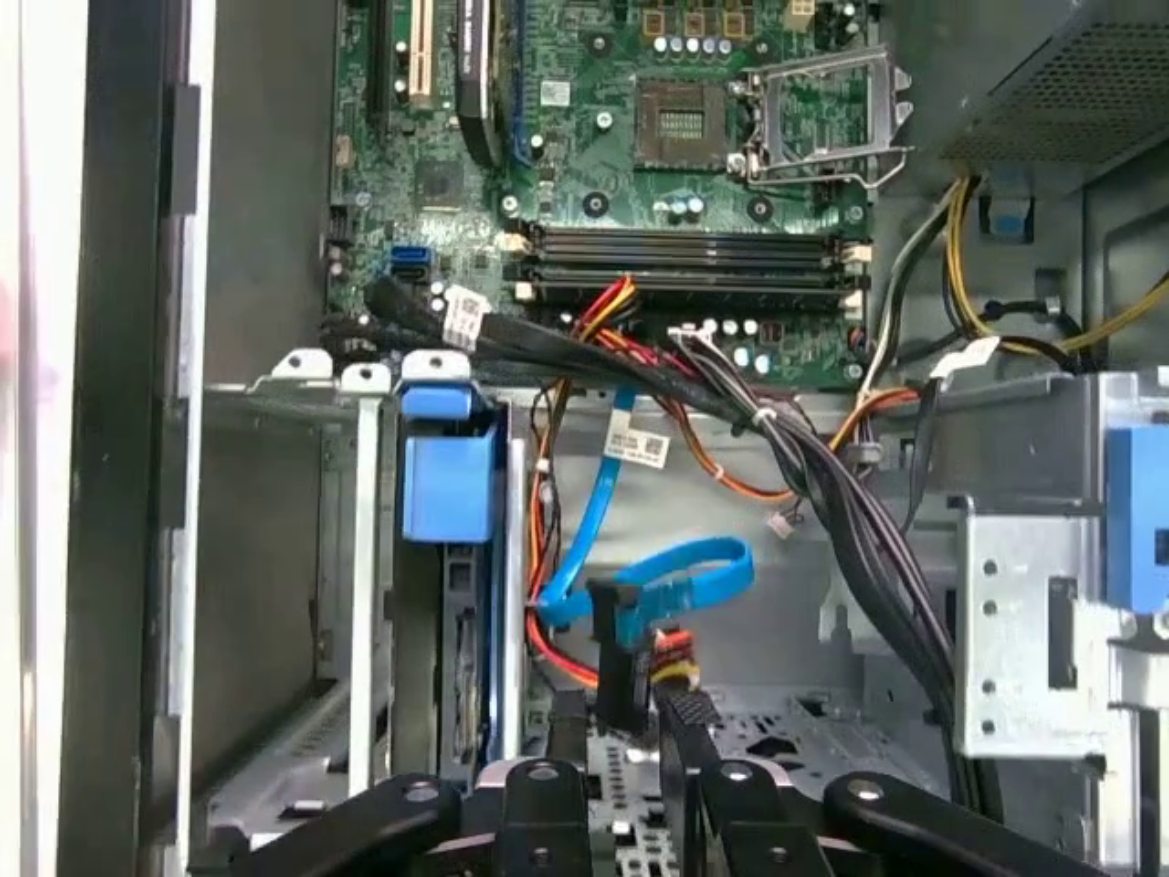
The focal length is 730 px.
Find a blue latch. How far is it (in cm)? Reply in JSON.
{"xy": [1133, 512], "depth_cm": 17.3}
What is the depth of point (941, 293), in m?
0.337
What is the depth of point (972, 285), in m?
0.339
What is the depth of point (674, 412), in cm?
29.0
